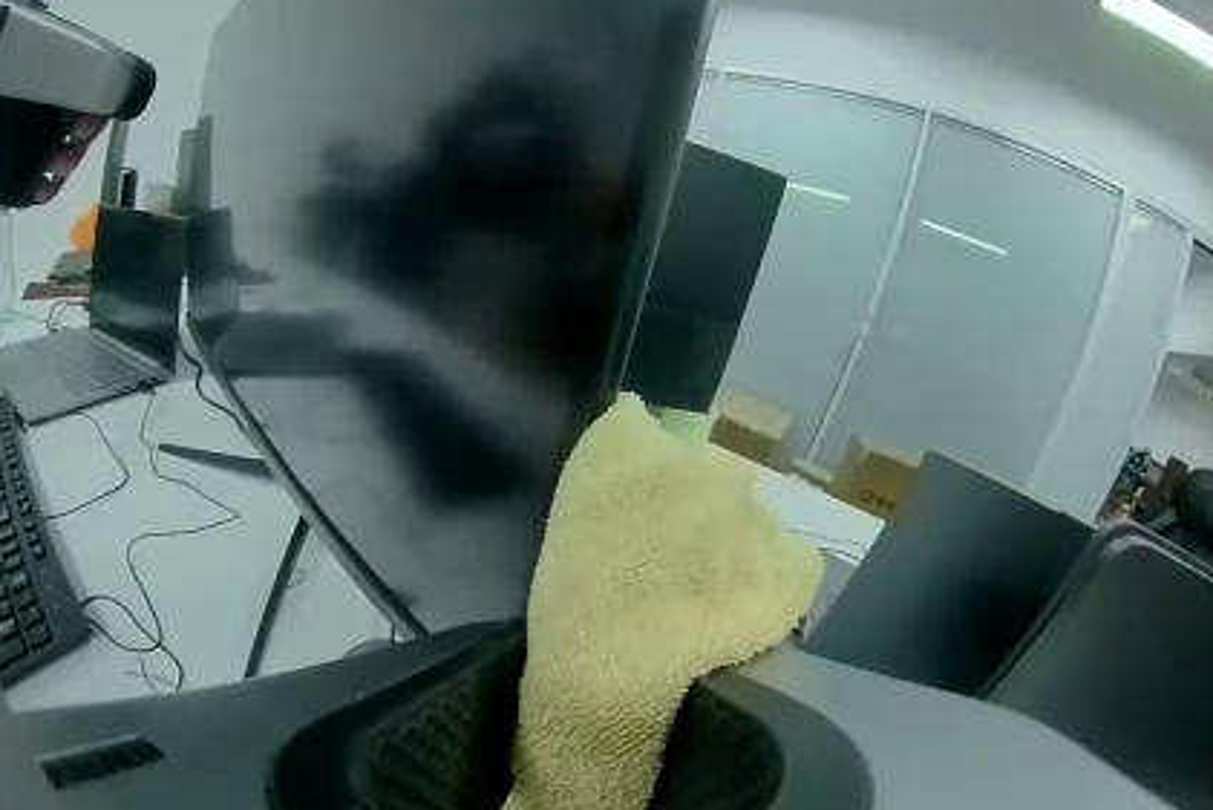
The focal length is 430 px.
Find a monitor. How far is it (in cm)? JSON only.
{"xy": [727, 203], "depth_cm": 55.8}
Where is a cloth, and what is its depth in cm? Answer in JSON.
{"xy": [618, 650], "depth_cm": 6.8}
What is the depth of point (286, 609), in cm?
26.2
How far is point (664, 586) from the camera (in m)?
0.074
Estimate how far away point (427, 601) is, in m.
0.159
